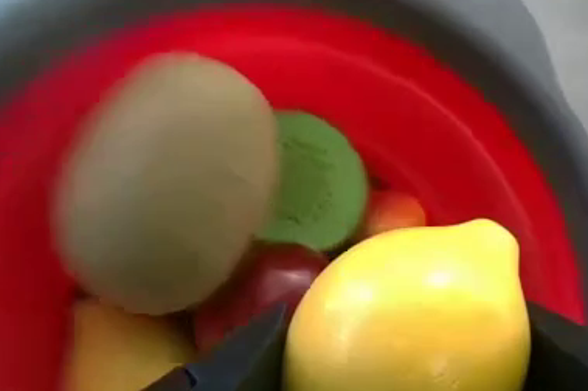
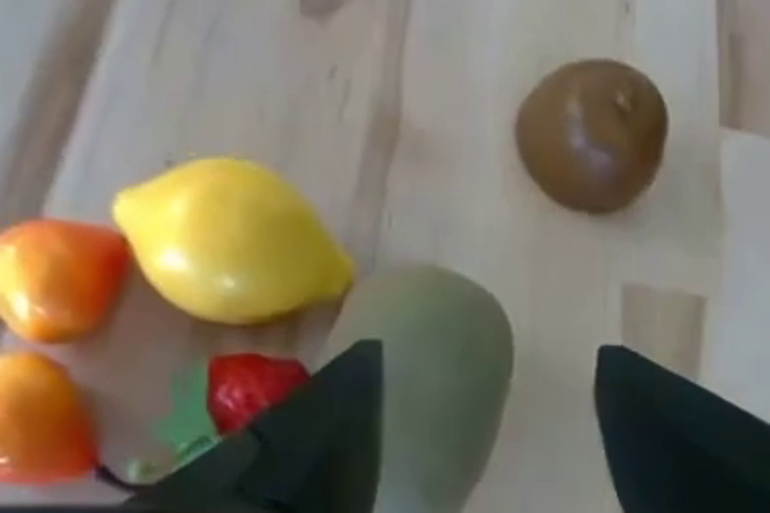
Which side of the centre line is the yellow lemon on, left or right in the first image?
Right.
